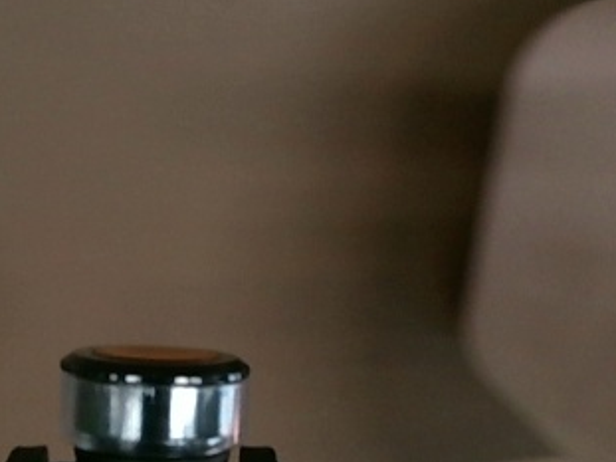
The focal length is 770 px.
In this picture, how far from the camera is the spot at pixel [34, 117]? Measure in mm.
281 mm.
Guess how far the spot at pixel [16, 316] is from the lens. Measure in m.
0.303 m.
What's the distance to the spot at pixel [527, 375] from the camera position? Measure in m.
0.315 m.
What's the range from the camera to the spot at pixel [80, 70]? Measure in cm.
28.3 cm.
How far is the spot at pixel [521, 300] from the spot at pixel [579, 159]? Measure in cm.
6.4 cm.
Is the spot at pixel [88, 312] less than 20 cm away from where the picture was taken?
No.
